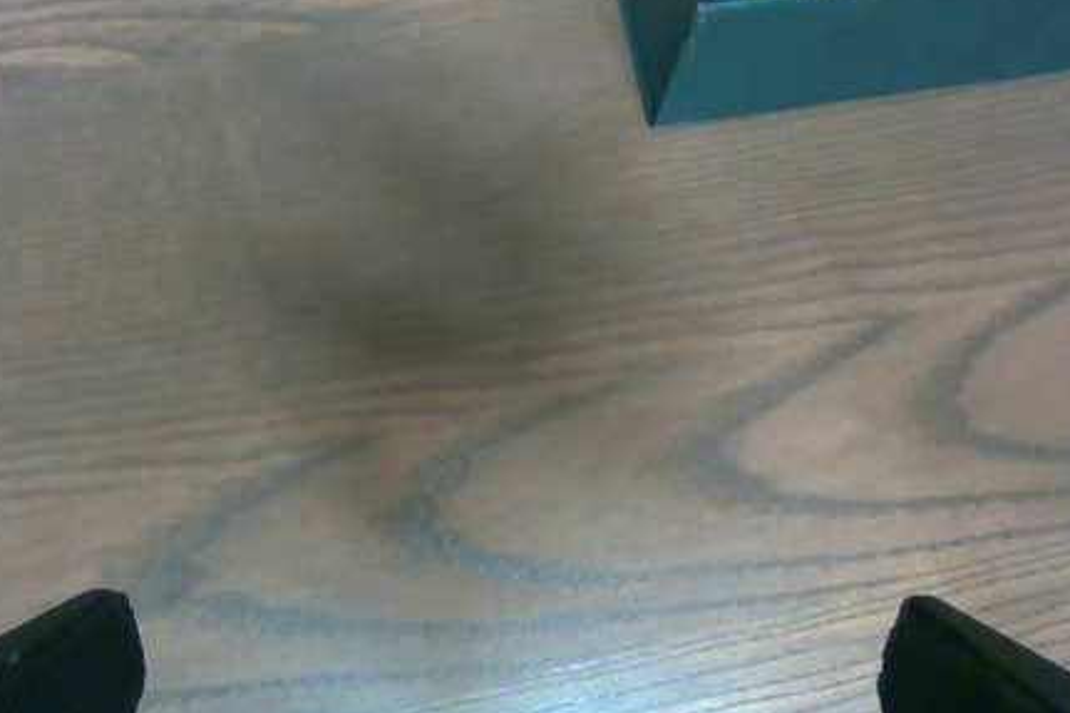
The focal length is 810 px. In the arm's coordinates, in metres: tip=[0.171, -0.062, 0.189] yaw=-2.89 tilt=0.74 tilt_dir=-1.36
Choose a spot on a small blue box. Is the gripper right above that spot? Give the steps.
Small blue box: pixel (750, 53)
Where the gripper would land: (481, 602)
Error right in the image: about 0.095 m
Error up in the image: about 0.191 m
Image right, in the arm's axes = (cos(yaw), sin(yaw)) = (cos(-2.89), sin(-2.89)) = (-0.969, -0.249)
Image up, in the arm's axes = (-sin(yaw), cos(yaw)) = (0.249, -0.969)
Move = error right * image right + error up * image up = 0.095 * (-0.969, -0.249) + 0.191 * (0.249, -0.969) = (-0.044, -0.209) m
New position = tip + move = (0.171, -0.062) + (-0.044, -0.209) = (0.127, -0.271) m
Distance to move = sqrt((-0.044)^2 + (-0.209)^2) = 0.214 m
Lined up (within 0.02 m)? 0.214 >= 0.02, so no
